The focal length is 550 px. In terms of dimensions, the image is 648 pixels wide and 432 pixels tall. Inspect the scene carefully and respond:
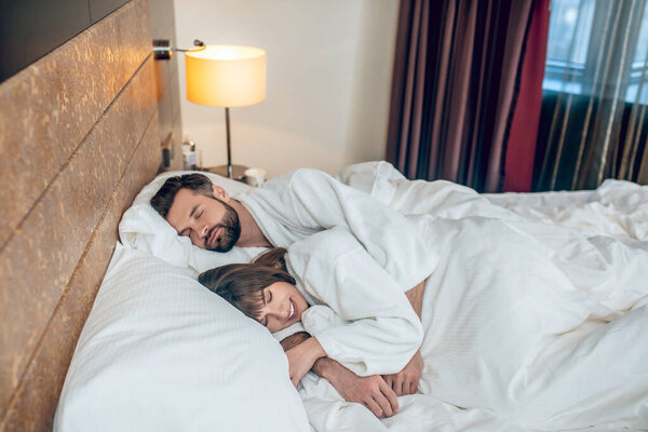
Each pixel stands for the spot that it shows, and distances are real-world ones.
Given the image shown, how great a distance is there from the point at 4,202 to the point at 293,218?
934 millimetres

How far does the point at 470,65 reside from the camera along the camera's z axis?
2.54 m

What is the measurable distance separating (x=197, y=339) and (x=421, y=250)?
635 millimetres

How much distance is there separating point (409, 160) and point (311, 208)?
1.51 m

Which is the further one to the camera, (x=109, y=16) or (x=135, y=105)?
(x=135, y=105)

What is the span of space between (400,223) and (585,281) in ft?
1.56

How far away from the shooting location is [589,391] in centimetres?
109

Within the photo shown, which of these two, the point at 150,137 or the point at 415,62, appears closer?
the point at 150,137

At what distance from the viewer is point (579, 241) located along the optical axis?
1475mm

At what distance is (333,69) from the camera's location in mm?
2963

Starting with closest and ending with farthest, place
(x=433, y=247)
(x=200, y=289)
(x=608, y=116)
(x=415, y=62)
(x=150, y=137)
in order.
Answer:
(x=200, y=289) < (x=433, y=247) < (x=150, y=137) < (x=608, y=116) < (x=415, y=62)

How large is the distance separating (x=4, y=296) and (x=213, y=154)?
246 cm

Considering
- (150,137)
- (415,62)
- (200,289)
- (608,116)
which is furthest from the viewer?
(415,62)

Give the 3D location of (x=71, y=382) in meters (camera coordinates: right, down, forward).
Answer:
(-0.38, 0.25, 0.83)

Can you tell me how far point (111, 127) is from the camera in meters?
1.19

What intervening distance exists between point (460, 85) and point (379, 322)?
1.71 meters

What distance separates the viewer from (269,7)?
2791mm

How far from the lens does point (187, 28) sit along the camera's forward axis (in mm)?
2744

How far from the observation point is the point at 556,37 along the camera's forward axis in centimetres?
237

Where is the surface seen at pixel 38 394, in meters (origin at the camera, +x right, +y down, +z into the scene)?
(-0.40, 0.25, 0.77)

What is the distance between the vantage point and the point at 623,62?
2.20 meters

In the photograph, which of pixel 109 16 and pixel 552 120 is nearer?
pixel 109 16

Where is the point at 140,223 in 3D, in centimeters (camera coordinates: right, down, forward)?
(-43, 2, 128)
